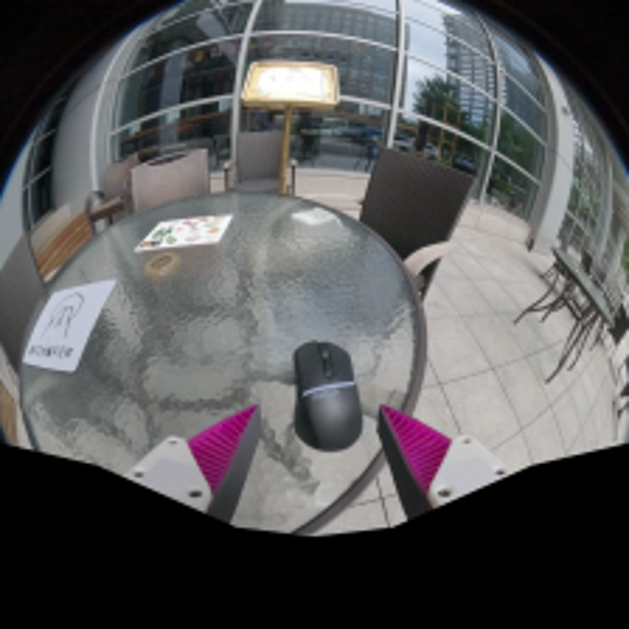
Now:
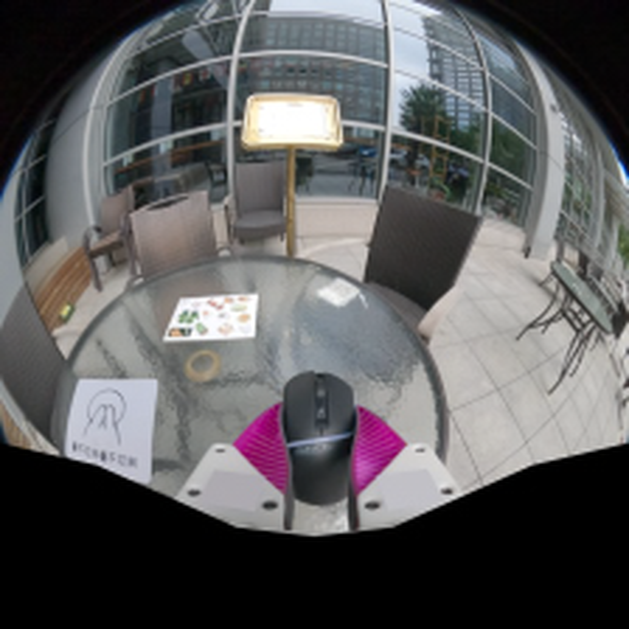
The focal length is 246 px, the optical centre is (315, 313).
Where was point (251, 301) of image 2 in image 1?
[224, 220]
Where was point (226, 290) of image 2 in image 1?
[203, 214]
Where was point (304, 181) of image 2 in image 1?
[310, 157]
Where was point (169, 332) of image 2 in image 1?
[141, 244]
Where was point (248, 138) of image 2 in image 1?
[247, 96]
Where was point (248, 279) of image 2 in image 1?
[228, 207]
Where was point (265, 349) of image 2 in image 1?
[226, 251]
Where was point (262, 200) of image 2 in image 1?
[263, 168]
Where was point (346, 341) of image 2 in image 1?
[313, 249]
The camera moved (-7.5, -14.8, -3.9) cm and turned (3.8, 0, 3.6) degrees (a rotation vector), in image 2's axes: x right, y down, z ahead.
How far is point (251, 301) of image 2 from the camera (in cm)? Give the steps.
Same point in image 1: (224, 220)
Lens distortion: too large to triangulate
Depth by eye ≈ 59.3 cm
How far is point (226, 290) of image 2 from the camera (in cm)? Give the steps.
Same point in image 1: (203, 214)
Lens distortion: too large to triangulate
Depth by eye ≈ 63.0 cm
